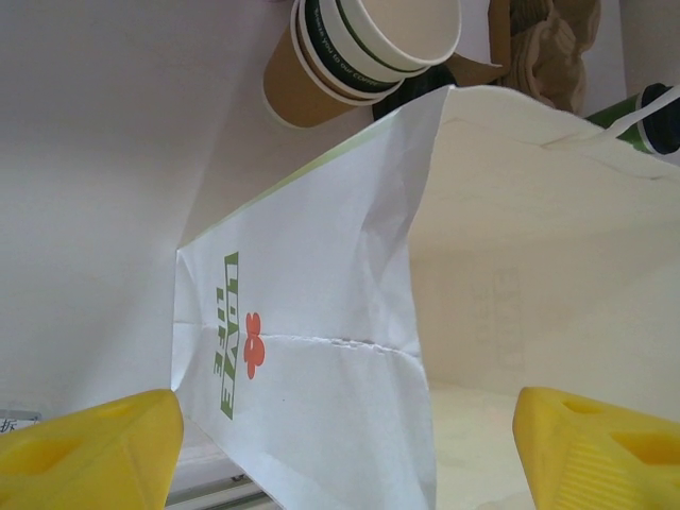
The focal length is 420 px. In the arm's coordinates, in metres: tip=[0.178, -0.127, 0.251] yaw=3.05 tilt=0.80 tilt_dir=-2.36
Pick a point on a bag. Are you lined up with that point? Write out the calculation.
Bag: at (539, 249)
Where the gripper would land if lowered vertically: (347, 410)
Gap right in the picture ≈ 0.208 m
Gap up in the picture ≈ 0.060 m
Picture right, in the arm's axes = (cos(yaw), sin(yaw)) = (cos(3.05), sin(3.05)) = (-0.996, 0.091)
Picture up, in the arm's axes = (-sin(yaw), cos(yaw)) = (-0.091, -0.996)
Move = gap right × picture right + gap up × picture up = 0.208 × (-0.996, 0.091) + 0.060 × (-0.091, -0.996) = (-0.213, -0.041) m
Goal = tip + move = (0.178, -0.127) + (-0.213, -0.041) = (-0.035, -0.168) m
Distance to move = √((-0.213)² + (-0.041)²) = 0.217 m
Lined up (within 0.02 m)? 0.217 ≥ 0.02, so no
